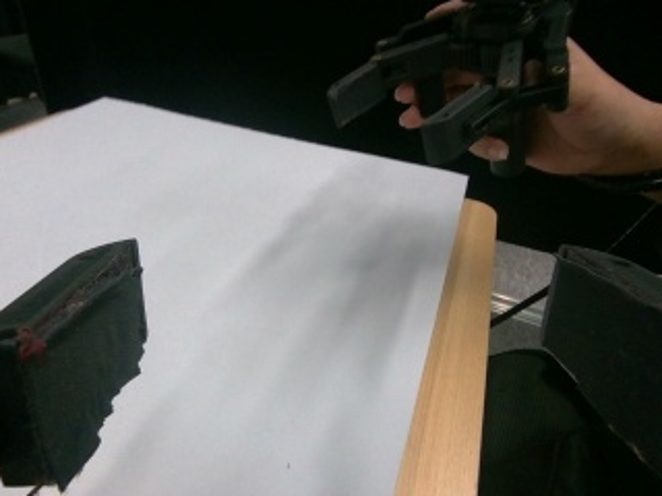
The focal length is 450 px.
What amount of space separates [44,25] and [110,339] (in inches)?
61.29

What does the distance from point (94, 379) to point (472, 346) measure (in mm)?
297

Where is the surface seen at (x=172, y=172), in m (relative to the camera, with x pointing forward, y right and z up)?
(0.455, -0.164, 0.078)

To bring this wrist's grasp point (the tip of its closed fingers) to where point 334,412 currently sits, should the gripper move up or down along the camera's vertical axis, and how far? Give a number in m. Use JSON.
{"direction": "down", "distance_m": 0.083}

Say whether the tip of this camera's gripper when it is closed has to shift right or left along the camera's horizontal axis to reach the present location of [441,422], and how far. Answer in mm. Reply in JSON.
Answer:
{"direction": "right", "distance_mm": 64}

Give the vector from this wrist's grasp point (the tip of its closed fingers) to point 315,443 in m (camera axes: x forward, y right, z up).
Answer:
(0.117, -0.010, -0.093)

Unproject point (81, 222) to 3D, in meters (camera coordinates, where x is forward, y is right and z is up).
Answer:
(0.367, -0.212, 0.022)

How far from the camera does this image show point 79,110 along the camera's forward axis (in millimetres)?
570

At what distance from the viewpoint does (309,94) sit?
1.16 m

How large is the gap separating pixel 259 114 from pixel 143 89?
1.360 feet

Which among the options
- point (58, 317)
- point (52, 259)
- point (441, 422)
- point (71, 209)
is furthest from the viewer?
point (71, 209)

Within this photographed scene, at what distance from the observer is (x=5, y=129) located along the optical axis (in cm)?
192.0

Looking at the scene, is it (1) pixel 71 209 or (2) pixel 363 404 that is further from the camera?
(1) pixel 71 209

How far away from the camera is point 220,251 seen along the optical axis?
0.35 meters

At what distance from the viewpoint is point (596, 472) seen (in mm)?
249

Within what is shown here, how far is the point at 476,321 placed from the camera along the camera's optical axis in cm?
35.3

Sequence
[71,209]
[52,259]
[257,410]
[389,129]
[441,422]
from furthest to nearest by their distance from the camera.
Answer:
[389,129], [71,209], [52,259], [441,422], [257,410]

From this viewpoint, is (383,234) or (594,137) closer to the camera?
(594,137)

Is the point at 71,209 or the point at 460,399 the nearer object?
the point at 460,399

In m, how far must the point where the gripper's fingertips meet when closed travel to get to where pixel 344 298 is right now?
0.21

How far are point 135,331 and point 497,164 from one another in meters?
0.30

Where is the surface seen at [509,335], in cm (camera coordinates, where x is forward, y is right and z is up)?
(128.3, 49.6, -24.5)

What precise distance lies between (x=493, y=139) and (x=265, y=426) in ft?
0.75

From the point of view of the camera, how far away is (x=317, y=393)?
25.5cm

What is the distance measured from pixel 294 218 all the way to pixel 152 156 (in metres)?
0.20

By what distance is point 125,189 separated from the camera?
0.42 meters

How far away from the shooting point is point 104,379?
0.08 m
